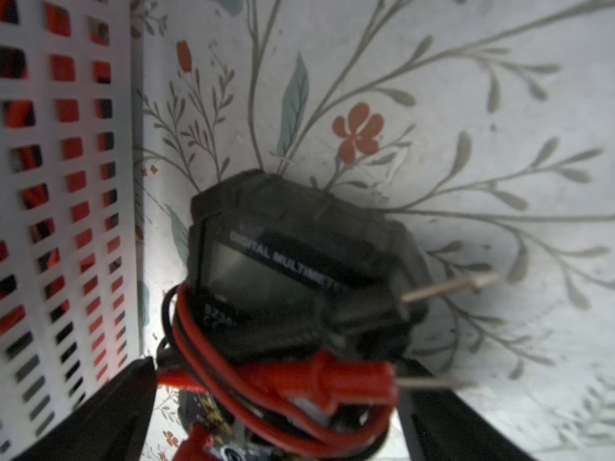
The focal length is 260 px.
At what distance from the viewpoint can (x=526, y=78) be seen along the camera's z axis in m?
0.071

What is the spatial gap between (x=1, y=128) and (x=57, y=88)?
19 millimetres

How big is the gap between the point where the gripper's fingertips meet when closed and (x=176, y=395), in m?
0.131

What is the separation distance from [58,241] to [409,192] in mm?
118

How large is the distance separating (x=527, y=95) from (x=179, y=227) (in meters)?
0.132

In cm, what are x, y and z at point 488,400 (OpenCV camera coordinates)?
(6.4, 5.7, 10.2)

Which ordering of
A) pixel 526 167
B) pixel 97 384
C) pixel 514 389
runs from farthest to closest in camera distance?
1. pixel 97 384
2. pixel 514 389
3. pixel 526 167

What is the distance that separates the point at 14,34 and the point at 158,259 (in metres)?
0.101

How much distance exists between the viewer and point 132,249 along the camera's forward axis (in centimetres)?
12.4

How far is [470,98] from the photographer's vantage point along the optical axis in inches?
2.95

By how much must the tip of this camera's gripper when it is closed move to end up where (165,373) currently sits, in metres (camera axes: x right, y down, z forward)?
(-0.041, -0.001, -0.005)

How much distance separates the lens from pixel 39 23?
58mm

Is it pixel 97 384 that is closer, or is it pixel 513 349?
pixel 513 349

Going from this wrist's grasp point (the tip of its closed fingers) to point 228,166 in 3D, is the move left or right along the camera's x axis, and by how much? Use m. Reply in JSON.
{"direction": "left", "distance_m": 0.022}

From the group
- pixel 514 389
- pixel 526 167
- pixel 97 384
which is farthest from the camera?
pixel 97 384

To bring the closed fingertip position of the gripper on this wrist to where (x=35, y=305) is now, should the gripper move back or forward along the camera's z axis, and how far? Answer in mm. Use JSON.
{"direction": "back", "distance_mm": 20}

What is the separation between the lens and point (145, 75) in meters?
0.101

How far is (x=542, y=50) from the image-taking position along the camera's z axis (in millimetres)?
68

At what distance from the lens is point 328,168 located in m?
0.092

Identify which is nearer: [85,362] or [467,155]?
[467,155]

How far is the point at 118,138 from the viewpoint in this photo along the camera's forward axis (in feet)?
0.313

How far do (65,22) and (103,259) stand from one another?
0.266ft

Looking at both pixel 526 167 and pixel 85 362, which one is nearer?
pixel 526 167

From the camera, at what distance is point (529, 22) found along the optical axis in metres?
0.067

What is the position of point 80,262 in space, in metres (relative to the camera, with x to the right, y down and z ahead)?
(-0.089, 0.012, 0.092)

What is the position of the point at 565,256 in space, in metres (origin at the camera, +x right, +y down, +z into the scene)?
(0.071, 0.007, 0.080)

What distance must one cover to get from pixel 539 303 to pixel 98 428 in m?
0.127
